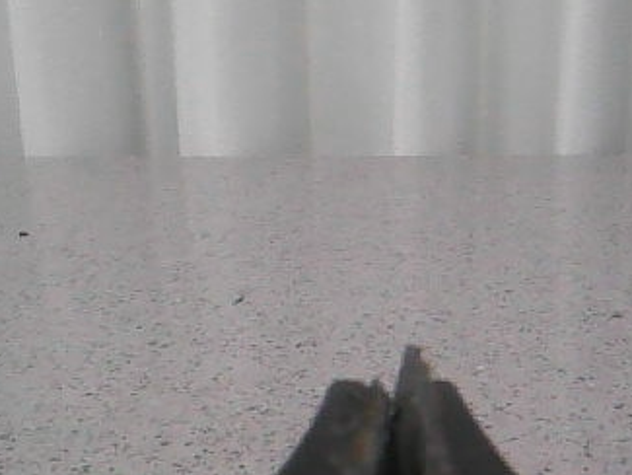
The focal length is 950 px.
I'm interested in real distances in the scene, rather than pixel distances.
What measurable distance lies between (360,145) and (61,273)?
32.6cm

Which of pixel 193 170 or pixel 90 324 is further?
pixel 193 170

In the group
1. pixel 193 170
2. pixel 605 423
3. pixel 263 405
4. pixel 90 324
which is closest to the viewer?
pixel 605 423

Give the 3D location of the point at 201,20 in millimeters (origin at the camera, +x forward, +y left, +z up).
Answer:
(748, 88, 168)

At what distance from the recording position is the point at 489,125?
2.540ft

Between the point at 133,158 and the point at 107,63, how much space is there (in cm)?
7.8

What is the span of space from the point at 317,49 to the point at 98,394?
0.445 meters

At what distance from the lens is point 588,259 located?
0.512 meters

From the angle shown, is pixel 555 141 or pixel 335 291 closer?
pixel 335 291

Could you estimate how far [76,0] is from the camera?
0.762 meters

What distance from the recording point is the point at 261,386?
0.383 m

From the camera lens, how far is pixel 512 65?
75.8 cm

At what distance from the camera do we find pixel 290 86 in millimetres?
777

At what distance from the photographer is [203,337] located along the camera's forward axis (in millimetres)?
432

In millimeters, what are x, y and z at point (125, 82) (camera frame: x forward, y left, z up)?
(790, 154, 125)

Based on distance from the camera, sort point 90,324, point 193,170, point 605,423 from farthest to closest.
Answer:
point 193,170
point 90,324
point 605,423

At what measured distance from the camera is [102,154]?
2.629 feet

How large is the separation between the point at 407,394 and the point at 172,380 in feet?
0.937

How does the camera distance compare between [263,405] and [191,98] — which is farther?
[191,98]

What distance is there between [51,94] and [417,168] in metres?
0.298

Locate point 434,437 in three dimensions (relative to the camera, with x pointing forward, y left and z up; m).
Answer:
(0.101, -0.013, -0.021)

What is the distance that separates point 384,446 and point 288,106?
0.690 metres

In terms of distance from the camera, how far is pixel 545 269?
1.635 feet
